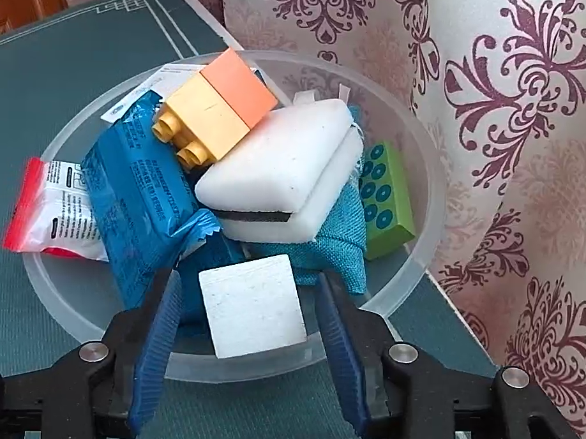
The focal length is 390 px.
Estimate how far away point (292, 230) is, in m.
0.136
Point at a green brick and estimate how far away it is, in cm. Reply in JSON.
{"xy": [384, 181], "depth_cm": 18.8}
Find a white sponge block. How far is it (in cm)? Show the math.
Pixel: (253, 307)
Opposite edges: (207, 317), (297, 296)
Apparent size = sqrt((297 - 207)^2 + (317 - 296)^2) = 92 px
True size: about 2.9 cm
Distance from the camera = focal length * true size / apparent size = 390 * 2.9 / 92 = 12.3 cm
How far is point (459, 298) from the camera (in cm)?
30.8
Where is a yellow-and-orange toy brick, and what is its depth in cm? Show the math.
Pixel: (225, 100)
Opposite edges: (175, 145), (254, 74)
Apparent size = sqrt((254 - 175)^2 + (145 - 74)^2) = 106 px
True size: about 4.4 cm
Distance from the camera = focal length * true size / apparent size = 390 * 4.4 / 106 = 16.2 cm
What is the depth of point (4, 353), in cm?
16.2
